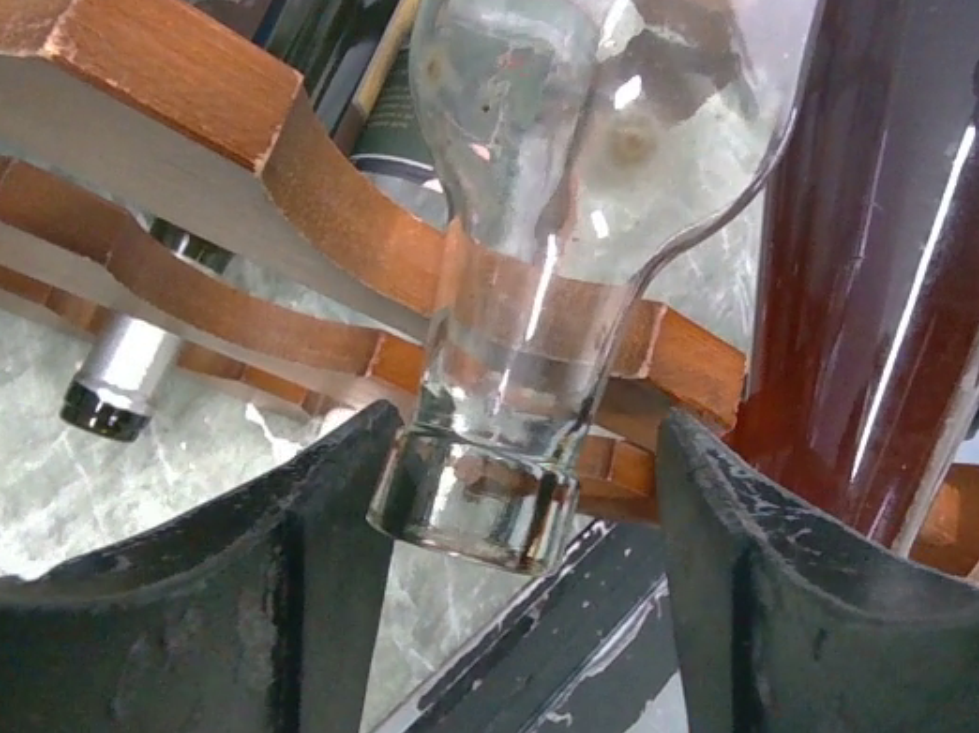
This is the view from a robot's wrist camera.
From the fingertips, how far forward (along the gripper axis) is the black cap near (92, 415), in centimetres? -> I'd say 6.7 centimetres.
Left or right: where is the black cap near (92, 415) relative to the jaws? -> Should be left.
